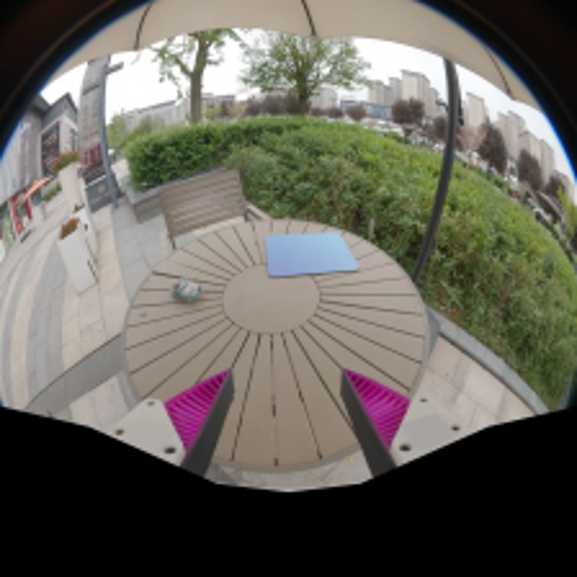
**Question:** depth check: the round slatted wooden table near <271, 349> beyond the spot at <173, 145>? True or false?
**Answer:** false

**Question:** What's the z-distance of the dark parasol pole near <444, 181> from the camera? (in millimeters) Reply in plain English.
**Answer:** The distance from the camera to the dark parasol pole near <444, 181> is 679mm.

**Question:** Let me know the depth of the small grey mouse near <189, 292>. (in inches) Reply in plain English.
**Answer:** In camera coordinates, the small grey mouse near <189, 292> has a depth of 21.1in.

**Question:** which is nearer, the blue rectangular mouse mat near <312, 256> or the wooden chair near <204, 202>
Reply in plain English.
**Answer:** Of the blue rectangular mouse mat near <312, 256> and the wooden chair near <204, 202>, nearest the camera position is the blue rectangular mouse mat.

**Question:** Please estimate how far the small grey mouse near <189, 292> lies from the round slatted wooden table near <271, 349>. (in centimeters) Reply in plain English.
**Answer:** The straight-line distance between the small grey mouse near <189, 292> and the round slatted wooden table near <271, 349> is 26.0cm.

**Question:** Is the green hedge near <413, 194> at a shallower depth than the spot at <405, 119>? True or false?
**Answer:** true

